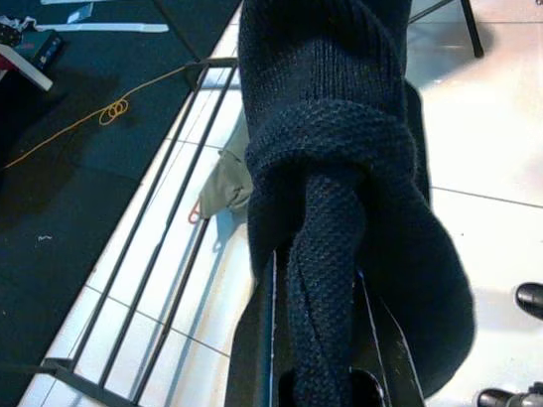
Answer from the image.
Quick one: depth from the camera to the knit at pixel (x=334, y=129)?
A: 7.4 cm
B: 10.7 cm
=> A
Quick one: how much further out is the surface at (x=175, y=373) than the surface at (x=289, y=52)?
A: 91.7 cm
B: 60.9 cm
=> A
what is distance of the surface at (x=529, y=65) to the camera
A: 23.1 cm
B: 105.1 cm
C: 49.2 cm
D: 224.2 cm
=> B
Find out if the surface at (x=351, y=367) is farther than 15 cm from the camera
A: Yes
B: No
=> B
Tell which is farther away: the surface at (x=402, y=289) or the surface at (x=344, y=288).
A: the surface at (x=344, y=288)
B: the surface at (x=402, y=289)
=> B
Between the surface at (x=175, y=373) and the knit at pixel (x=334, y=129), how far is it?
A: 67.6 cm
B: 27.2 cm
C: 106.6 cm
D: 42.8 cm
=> C
